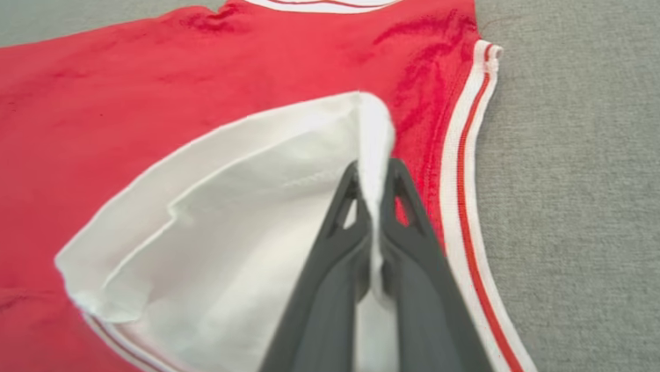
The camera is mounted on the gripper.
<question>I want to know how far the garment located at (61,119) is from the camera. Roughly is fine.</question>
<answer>The camera is 29 cm from the garment located at (61,119).</answer>
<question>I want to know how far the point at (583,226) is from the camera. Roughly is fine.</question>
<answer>About 17 cm from the camera.</answer>
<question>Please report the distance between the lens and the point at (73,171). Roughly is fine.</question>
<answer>26 cm from the camera.</answer>
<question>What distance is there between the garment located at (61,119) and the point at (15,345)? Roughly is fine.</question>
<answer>My estimate is 15 cm.</answer>
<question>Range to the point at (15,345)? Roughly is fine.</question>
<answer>The depth is 21 cm.</answer>
